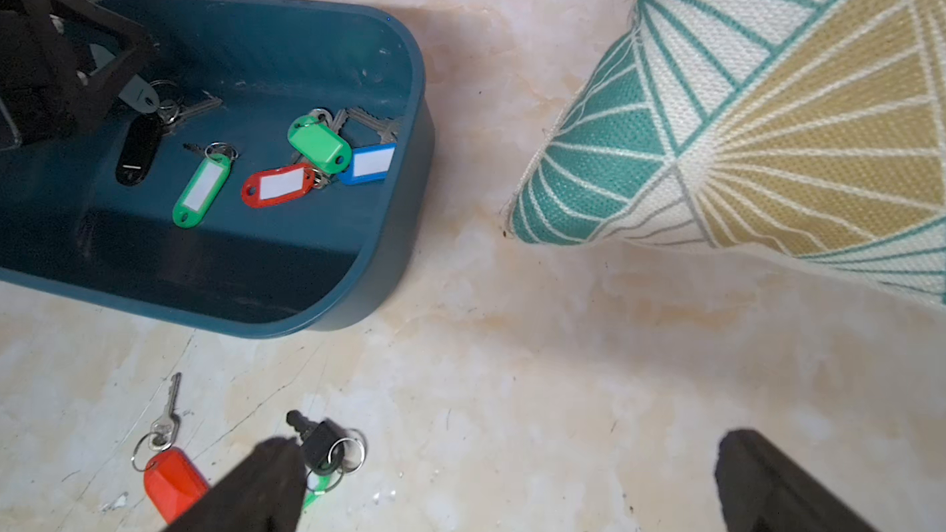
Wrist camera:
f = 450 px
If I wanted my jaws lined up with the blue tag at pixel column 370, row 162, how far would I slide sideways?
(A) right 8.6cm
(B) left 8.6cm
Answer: (B) left 8.6cm
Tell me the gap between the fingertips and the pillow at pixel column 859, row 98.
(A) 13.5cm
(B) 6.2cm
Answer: (A) 13.5cm
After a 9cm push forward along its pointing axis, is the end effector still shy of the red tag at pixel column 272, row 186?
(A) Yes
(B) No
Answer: (A) Yes
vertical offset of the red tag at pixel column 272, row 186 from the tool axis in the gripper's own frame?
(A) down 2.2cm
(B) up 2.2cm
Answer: (A) down 2.2cm
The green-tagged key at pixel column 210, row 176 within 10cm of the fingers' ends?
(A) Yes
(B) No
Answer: (B) No
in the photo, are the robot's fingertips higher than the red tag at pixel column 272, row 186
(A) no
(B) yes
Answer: (A) no
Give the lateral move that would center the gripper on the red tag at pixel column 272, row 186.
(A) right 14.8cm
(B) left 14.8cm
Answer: (B) left 14.8cm
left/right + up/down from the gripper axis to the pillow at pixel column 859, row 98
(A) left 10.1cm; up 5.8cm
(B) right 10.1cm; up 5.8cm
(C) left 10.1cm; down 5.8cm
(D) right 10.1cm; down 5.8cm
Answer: (B) right 10.1cm; up 5.8cm
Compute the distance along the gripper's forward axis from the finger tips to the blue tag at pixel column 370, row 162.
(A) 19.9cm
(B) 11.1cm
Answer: (A) 19.9cm
